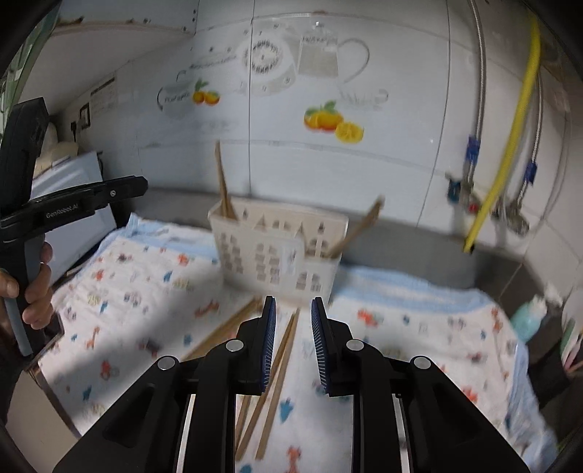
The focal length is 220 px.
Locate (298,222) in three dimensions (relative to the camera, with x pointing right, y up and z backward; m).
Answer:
(0.012, 0.038, -0.334)

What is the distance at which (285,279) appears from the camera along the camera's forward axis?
1.075ft

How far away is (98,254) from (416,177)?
0.736 metres

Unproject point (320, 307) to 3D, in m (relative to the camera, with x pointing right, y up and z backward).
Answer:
(0.015, -0.031, -0.111)

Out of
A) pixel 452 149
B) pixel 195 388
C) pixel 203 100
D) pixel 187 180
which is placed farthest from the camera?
pixel 187 180

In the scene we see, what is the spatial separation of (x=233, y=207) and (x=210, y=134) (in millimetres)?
174

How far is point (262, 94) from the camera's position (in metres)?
0.316

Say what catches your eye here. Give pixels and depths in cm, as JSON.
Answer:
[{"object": "holder", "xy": [277, 251], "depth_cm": 29.7}, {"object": "cloth", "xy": [419, 346], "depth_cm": 29.0}]

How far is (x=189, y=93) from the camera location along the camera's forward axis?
334 millimetres

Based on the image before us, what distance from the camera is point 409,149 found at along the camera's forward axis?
304 millimetres

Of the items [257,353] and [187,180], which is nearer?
[257,353]

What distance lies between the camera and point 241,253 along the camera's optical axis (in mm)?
324

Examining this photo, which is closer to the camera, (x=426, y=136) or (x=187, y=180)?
(x=426, y=136)

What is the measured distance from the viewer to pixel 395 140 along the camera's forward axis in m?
0.304

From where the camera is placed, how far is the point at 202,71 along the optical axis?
0.302 m

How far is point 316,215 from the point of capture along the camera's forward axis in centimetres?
32.0

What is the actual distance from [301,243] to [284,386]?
7.35 inches

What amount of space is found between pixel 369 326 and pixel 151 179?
0.598m
